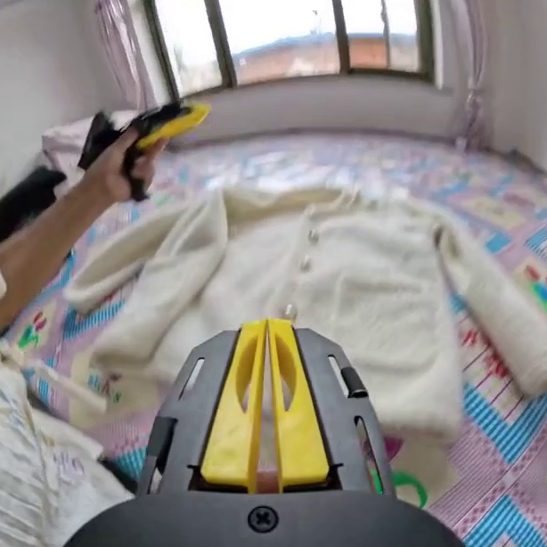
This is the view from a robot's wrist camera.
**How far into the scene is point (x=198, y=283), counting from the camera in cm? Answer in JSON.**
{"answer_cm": 43.1}

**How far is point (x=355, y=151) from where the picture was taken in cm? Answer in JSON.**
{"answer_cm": 110.8}

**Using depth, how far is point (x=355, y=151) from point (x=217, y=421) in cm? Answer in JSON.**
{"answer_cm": 128.2}

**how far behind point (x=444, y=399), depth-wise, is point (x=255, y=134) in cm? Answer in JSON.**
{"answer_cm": 156.0}

